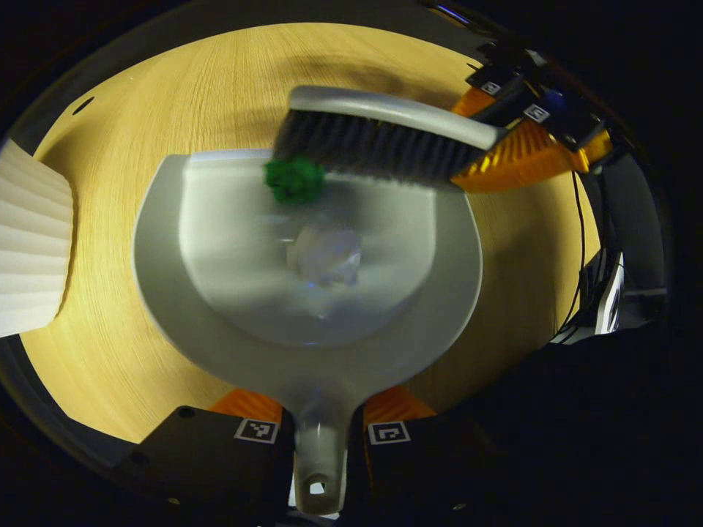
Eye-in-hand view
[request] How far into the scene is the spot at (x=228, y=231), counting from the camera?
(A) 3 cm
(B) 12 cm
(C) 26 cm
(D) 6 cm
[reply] (B) 12 cm
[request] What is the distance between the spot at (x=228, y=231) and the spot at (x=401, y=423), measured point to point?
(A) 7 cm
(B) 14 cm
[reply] (B) 14 cm
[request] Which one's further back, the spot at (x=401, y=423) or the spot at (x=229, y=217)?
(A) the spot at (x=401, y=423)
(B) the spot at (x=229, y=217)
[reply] (B) the spot at (x=229, y=217)
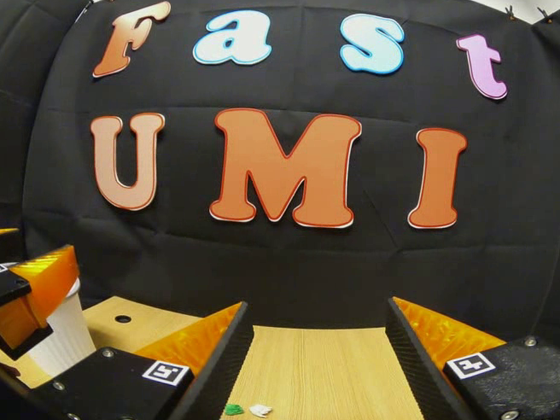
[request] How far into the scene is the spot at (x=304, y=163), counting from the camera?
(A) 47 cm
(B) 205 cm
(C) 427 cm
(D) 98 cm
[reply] (A) 47 cm
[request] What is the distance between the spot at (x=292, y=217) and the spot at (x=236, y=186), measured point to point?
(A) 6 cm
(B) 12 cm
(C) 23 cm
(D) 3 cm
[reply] (B) 12 cm
